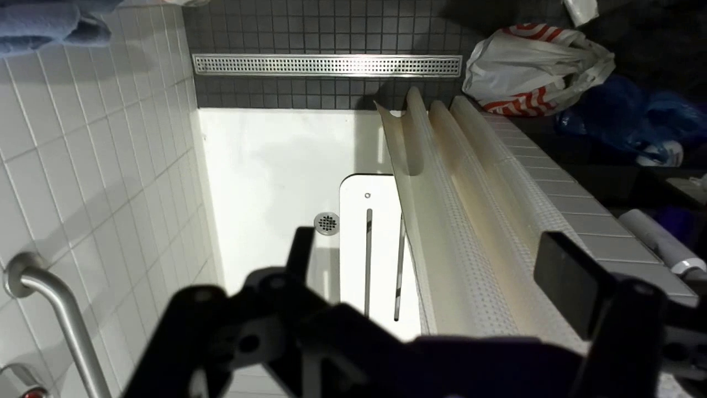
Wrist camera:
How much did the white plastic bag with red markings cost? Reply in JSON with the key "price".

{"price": "can't tell from the photo"}

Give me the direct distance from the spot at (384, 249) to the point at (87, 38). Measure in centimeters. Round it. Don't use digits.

Eighty-six centimetres.

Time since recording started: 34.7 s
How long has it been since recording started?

34.7 seconds

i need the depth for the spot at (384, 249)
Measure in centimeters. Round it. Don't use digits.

One hundred twenty centimetres.

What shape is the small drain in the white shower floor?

The small drain is round.

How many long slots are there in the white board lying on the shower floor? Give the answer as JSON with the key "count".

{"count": 2}

